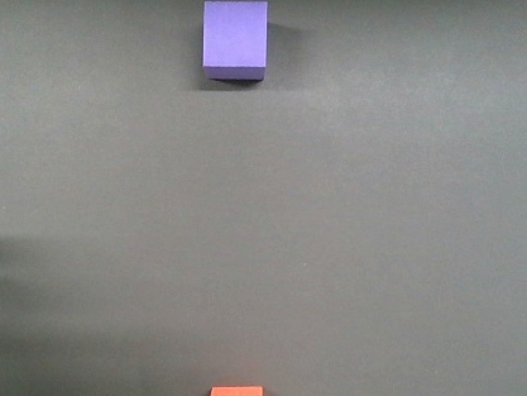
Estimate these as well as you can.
Input: How far from the camera would you say the purple block is?
Output: Approximately 18.6 in.
Input: is the purple block thinner than 3 in across
True or false?
Output: True.
